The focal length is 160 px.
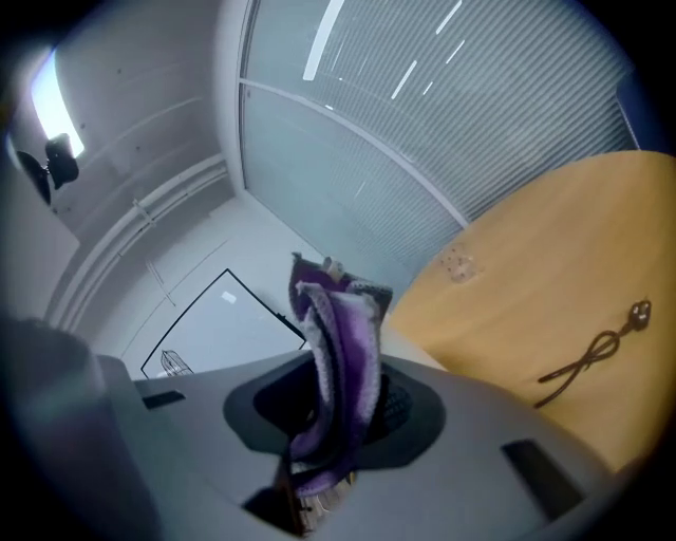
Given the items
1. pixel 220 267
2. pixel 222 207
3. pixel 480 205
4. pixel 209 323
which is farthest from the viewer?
pixel 222 207

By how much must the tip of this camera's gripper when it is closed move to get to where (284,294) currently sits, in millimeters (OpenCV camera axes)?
(-542, 194, 1422)

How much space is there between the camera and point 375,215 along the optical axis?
2.925 ft

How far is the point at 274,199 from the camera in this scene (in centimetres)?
138.1

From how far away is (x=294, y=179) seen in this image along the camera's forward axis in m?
1.052

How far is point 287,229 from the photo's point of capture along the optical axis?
5.241 feet

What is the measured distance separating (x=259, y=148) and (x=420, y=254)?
1.418 meters

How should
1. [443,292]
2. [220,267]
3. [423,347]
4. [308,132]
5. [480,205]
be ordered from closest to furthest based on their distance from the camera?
[423,347], [443,292], [480,205], [308,132], [220,267]

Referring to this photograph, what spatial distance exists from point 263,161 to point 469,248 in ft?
4.866

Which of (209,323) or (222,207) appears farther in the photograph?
(222,207)

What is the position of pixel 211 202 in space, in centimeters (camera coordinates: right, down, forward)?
(-163.4, -85.8, 162.4)

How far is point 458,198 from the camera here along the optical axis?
1.831 ft

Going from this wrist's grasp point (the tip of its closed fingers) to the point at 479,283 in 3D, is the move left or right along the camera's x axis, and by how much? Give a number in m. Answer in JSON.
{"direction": "right", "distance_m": 0.370}

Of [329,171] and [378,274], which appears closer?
[329,171]

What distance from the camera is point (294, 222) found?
1457mm

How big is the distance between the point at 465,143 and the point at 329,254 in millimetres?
1258

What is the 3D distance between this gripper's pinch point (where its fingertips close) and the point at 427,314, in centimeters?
44.7

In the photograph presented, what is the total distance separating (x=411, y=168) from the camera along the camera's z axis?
0.592 metres

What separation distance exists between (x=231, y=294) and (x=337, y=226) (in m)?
0.994

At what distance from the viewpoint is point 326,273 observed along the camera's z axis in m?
0.099

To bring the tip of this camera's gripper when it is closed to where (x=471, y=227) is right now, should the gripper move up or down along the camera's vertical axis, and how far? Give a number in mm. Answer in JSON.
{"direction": "up", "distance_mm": 223}

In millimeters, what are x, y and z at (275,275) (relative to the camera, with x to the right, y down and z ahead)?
(-660, 59, 1559)

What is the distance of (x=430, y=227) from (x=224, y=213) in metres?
2.117

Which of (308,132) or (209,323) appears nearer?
(308,132)

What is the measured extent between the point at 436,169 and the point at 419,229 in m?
0.320

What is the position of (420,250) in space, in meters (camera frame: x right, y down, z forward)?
(0.472, -0.108, 0.866)

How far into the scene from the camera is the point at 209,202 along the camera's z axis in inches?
63.56
